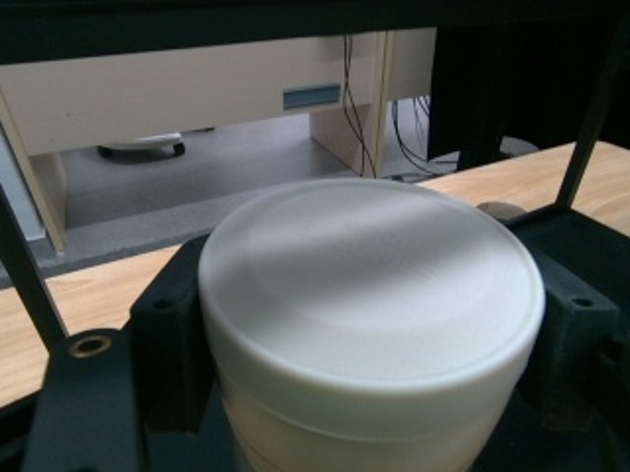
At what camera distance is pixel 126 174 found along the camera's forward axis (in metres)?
2.125

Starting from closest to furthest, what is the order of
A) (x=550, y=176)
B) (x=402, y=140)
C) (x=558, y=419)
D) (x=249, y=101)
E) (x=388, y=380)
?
(x=388, y=380) → (x=558, y=419) → (x=550, y=176) → (x=249, y=101) → (x=402, y=140)

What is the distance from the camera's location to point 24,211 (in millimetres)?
1431

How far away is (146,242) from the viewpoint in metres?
1.651

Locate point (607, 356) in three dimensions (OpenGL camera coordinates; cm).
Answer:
(4.9, -2.0, -7.2)

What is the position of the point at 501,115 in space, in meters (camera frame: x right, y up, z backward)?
(0.536, 0.349, -1.240)

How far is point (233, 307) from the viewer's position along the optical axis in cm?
6.6

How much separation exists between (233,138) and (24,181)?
1283 millimetres

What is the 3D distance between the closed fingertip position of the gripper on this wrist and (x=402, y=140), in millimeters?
1980

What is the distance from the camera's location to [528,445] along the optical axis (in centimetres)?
19.0

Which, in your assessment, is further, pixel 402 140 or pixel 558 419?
pixel 402 140

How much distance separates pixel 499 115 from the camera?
1239mm

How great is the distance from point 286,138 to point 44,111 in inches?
55.79

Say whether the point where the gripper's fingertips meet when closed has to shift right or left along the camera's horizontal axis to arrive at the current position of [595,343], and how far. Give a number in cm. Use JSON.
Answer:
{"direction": "right", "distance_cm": 3.9}

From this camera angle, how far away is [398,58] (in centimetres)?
166.4

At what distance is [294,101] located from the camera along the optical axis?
154.5 cm

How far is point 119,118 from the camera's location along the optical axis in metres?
1.346

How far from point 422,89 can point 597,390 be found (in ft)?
6.114

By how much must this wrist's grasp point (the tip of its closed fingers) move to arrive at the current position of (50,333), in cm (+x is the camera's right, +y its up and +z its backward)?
(-15.0, -4.5, -11.3)

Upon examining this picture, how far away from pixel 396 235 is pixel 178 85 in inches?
56.86

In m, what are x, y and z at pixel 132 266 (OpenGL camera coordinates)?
(-0.144, -0.024, -0.335)

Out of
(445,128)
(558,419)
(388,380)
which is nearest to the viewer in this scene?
(388,380)

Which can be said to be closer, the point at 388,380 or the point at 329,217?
the point at 388,380

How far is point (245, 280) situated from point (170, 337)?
16 mm

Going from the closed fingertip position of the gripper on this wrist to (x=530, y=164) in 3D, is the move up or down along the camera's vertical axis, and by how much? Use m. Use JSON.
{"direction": "up", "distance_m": 0.086}

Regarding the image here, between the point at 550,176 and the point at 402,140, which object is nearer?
the point at 550,176

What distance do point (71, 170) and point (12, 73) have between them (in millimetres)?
1049
